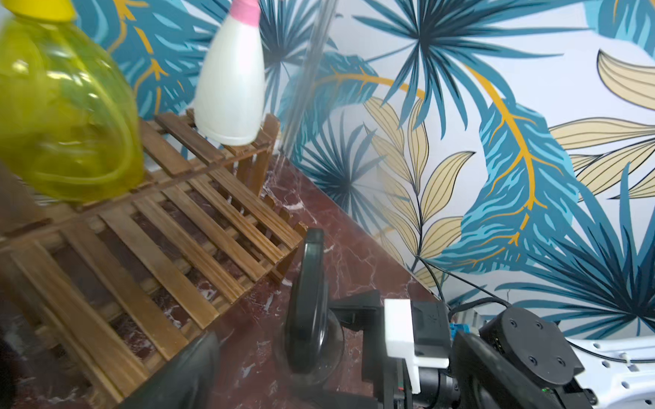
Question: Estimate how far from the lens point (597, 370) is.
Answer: 25.5 cm

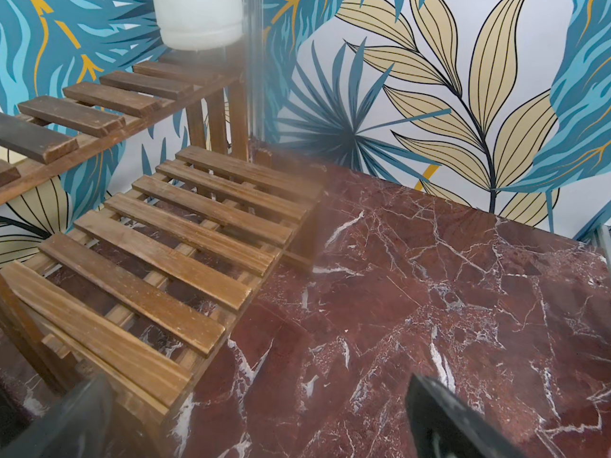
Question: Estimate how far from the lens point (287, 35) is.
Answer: 70.3 cm

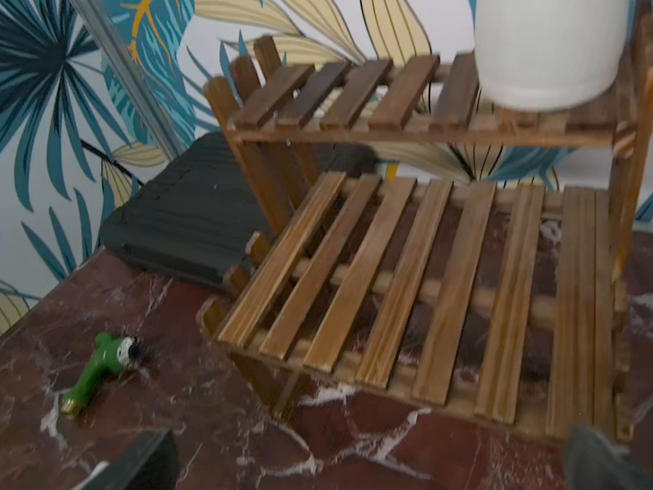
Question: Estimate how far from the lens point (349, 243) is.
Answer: 40.0 cm

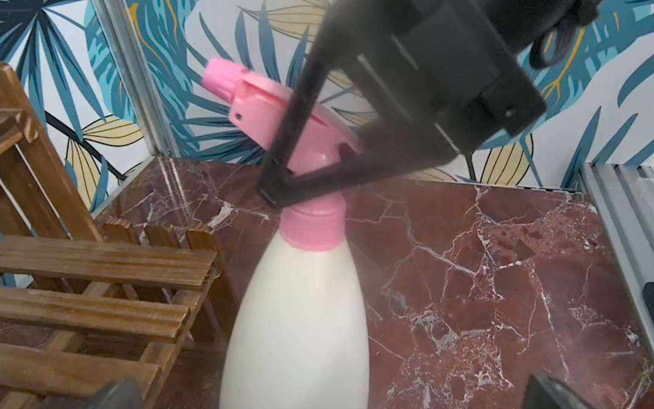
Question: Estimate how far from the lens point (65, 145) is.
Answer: 61.6 cm

